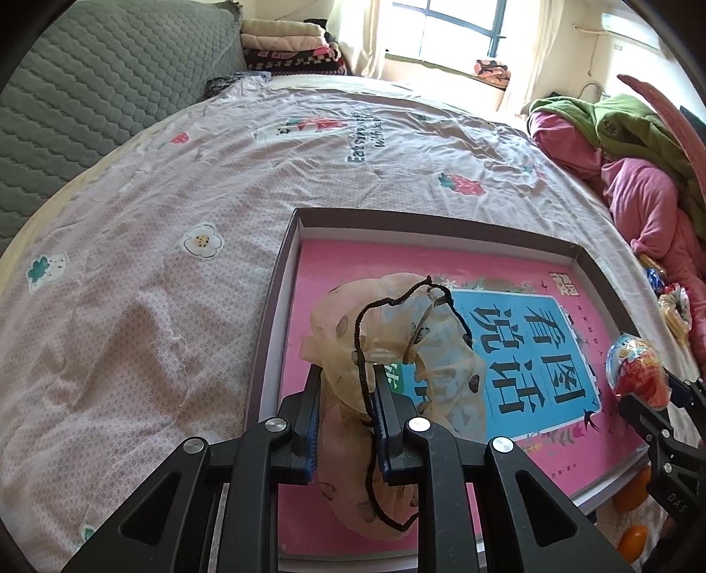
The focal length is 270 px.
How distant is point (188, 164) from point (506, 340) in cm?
39.8

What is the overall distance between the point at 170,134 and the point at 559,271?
2.105 feet

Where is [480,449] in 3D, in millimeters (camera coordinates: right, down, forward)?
(40, 45, 67)

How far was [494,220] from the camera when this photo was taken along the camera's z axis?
0.28 m

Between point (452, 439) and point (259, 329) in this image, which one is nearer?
point (452, 439)

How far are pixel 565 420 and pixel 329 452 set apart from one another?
154 mm

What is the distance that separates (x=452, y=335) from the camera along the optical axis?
0.12 metres

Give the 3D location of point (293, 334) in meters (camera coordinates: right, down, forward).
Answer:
(-0.032, 0.019, 0.156)

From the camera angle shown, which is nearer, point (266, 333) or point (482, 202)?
point (266, 333)

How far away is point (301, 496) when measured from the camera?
0.327 feet

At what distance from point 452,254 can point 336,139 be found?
0.27 m

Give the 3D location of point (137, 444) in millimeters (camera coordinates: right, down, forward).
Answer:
(-116, 79, 101)

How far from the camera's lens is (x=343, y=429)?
0.09 metres

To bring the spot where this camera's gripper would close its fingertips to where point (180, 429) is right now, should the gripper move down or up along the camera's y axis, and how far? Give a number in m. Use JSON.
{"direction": "down", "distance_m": 0.035}

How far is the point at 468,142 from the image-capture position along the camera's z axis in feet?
1.46

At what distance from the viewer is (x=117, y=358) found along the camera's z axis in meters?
0.13

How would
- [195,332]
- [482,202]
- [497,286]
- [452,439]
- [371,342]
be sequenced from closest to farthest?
1. [452,439]
2. [371,342]
3. [195,332]
4. [497,286]
5. [482,202]

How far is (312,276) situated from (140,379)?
0.14m

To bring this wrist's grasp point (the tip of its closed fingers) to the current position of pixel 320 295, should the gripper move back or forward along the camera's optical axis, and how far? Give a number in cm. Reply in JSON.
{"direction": "forward", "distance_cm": 4.8}

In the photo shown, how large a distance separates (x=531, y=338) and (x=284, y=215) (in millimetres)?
229

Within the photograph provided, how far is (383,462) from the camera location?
0.220 ft

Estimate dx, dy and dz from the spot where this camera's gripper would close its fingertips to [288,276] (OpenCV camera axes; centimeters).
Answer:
(-3.8, -5.1, 3.8)

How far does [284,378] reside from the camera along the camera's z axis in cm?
13.8

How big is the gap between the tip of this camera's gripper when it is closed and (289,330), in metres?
0.05

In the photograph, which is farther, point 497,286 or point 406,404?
point 497,286

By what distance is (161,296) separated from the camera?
154 mm

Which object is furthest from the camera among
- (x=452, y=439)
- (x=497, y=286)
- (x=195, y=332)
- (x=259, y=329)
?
(x=497, y=286)
